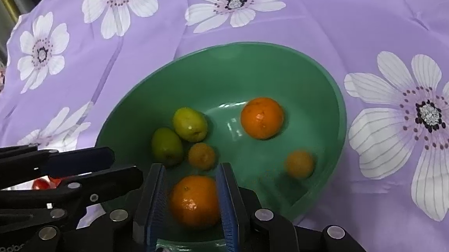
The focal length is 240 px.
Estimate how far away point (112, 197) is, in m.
0.13
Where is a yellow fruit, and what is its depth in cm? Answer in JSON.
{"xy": [201, 156], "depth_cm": 23.3}
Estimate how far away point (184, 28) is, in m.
0.51
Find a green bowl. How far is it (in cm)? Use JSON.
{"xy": [216, 80], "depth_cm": 27.0}
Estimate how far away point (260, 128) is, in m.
0.22
